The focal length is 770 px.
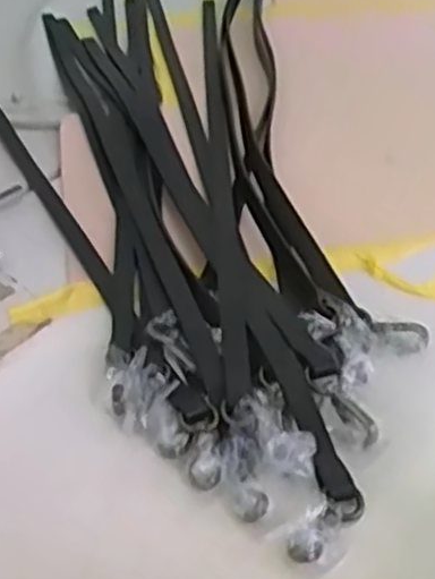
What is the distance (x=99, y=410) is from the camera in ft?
1.496

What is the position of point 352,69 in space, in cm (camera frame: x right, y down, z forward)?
(12.9, -21.1, 82.1)

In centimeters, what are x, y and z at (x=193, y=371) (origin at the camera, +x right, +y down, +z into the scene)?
(-1.5, 5.2, 47.9)

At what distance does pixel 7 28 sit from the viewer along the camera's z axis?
37.46 inches

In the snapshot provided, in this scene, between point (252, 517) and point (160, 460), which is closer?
point (252, 517)

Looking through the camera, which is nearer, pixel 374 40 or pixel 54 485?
pixel 54 485

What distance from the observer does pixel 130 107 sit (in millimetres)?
759

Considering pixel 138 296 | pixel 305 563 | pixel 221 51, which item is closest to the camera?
pixel 305 563

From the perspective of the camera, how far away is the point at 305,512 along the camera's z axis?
395mm

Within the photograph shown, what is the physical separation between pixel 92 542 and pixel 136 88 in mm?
527

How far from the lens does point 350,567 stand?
384 millimetres

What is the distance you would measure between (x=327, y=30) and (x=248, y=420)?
0.603m

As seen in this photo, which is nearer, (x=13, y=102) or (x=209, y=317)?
(x=209, y=317)

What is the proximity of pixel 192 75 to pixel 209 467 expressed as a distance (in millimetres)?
526

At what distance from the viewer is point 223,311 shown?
0.499 m

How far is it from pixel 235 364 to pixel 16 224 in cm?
24.6

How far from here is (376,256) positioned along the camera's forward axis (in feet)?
1.896

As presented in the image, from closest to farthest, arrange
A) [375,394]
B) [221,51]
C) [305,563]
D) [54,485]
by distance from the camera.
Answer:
[305,563], [54,485], [375,394], [221,51]

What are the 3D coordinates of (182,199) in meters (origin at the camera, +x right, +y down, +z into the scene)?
(-0.029, -0.069, 0.625)

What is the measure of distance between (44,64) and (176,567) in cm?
67.0

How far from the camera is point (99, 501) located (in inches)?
16.15

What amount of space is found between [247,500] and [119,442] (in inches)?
3.48

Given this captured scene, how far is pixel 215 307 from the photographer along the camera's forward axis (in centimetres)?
50.4
